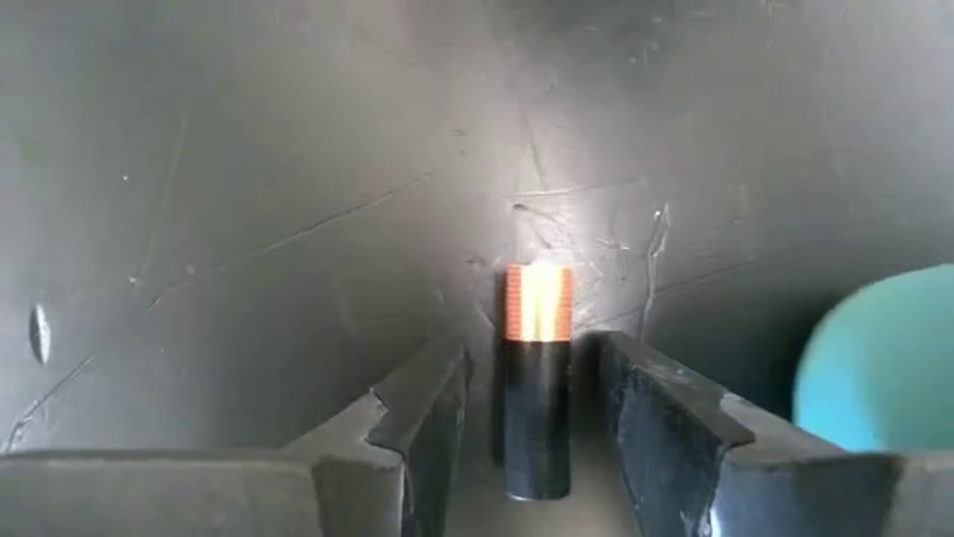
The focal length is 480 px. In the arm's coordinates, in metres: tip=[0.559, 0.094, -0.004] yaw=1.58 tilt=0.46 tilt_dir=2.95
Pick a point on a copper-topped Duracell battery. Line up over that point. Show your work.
Copper-topped Duracell battery: at (538, 282)
Where the gripper would land: (525, 353)
Error right in the image ≈ -0.001 m
Error up in the image ≈ 0.014 m
Image right, in the arm's axes = (cos(yaw), sin(yaw)) = (cos(1.58), sin(1.58)) = (-0.009, 1.000)
Image up, in the arm's axes = (-sin(yaw), cos(yaw)) = (-1.000, -0.009)
Move = error right × image right + error up × image up = -0.001 × (-0.009, 1.000) + 0.014 × (-1.000, -0.009) = (-0.014, -0.001) m
New position = tip + move = (0.559, 0.094) + (-0.014, -0.001) = (0.545, 0.093) m
Distance to move = √((-0.014)² + (-0.001)²) = 0.014 m
Lined up before the move (within 0.02 m)? 0.014 < 0.02, so yes
